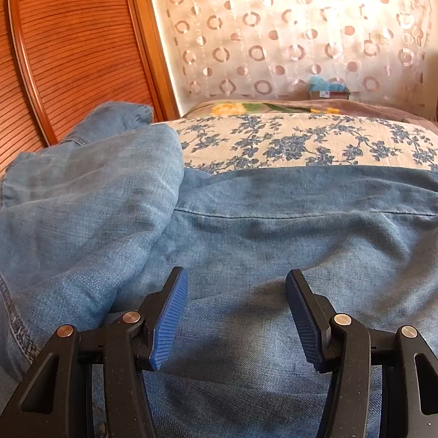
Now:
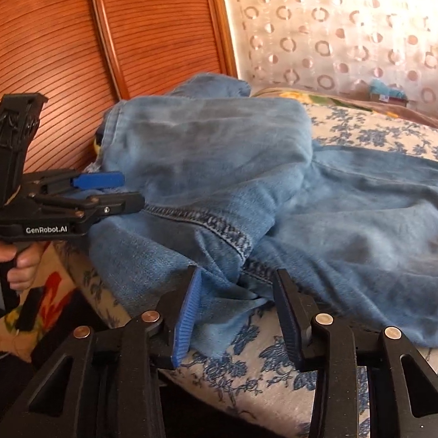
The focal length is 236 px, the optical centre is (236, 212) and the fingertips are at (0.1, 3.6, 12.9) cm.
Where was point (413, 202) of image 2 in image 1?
[335, 245]
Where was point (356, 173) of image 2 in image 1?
[246, 214]
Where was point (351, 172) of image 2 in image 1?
[238, 215]
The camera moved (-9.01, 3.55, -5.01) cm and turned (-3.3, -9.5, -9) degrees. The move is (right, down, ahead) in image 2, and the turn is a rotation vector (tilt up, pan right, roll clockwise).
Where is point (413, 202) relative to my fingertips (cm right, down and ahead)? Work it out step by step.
In image 1: (335, 245)
Lens distortion: too large to triangulate
Estimated depth: about 18.3 cm
Right of the camera: about 17.4 cm
Down from the camera: about -0.9 cm
From the fingertips = (right, down, depth) - fingertips = (17.4, -0.9, 18.3) - (0.1, 3.6, 12.9) = (17.3, -4.5, 5.4) cm
If I closed now, would that point be between the fingertips? no
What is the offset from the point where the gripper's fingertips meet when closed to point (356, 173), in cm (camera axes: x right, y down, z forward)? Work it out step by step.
In image 1: (246, 214)
Lens distortion: too large to triangulate
Estimated depth: about 22.5 cm
Right of the camera: about 12.8 cm
Down from the camera: about -4.1 cm
From the fingertips = (right, down, depth) - fingertips = (12.8, -4.1, 22.5) - (0.1, 3.6, 12.9) = (12.7, -7.7, 9.6) cm
If I closed now, would that point be between the fingertips? no
